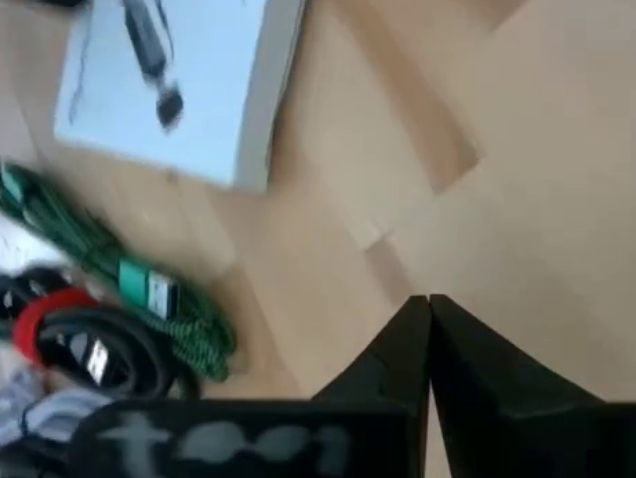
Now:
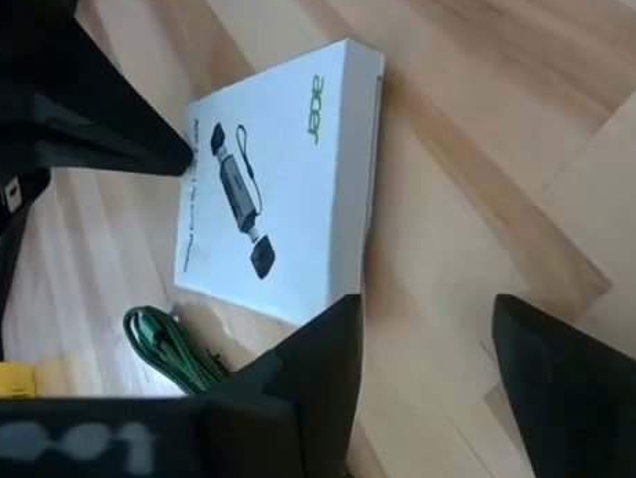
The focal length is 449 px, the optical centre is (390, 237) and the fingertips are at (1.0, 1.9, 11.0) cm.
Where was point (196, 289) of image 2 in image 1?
[83, 140]
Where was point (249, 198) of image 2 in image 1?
[159, 45]
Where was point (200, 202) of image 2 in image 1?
[95, 48]
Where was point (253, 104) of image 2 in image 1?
out of view
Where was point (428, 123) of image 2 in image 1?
out of view
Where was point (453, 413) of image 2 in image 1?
[334, 267]
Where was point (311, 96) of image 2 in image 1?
out of view
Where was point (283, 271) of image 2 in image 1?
[192, 126]
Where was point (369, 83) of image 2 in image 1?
out of view
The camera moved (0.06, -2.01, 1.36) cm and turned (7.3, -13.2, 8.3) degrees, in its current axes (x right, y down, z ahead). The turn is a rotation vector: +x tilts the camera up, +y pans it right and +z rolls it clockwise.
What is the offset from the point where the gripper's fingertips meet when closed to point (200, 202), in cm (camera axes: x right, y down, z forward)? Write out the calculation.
Same point in image 1: (95, 48)
Lens distortion: small
Without the rotation = (95, 48) rotated by (-7.3, 13.2, -8.3) degrees = (217, 160)
Disparity in y = 160 - 202 = -42 px
Pixels from centre = 160 - 237 = -77 px
Depth = (focal length · move down - pixels from centre · move ahead) / disparity = (449 · (-2.01) - (-77) · 1.36) / (-42) = (-902.49 - (-104.72)) / (-42) = -797.77 / (-42) = 19.0 cm
Right of the camera = (x - centre x) · depth / focal length = (200 - 390) · 19.0 / 449 = -8.0 cm
Down from the camera = (y - centre y) · depth / focal length = (202 - 237) · 19.0 / 449 = -1.5 cm
From the fingertips = (right, down, depth) - fingertips = (-8.0, -1.5, 19.0) - (1.0, 1.9, 11.0) = (-9.0, -3.4, 8.0) cm
Would closing now pinch that exact spot? no
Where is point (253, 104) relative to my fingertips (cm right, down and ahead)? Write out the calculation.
Same point in image 1: out of view, so can't triangulate
Depth by eye ≈ 16.8 cm
Right of the camera = (x - centre x) · depth / focal length = (253 - 390) · 16.8 / 449 = -5.1 cm
Down from the camera = (y - centre y) · depth / focal length = (104 - 237) · 16.8 / 449 = -5.0 cm
From the fingertips = (right, down, depth) - fingertips = (-5.1, -5.0, 16.8) - (1.0, 1.9, 11.0) = (-6.1, -6.9, 5.8) cm
Would closing now pinch that exact spot? no
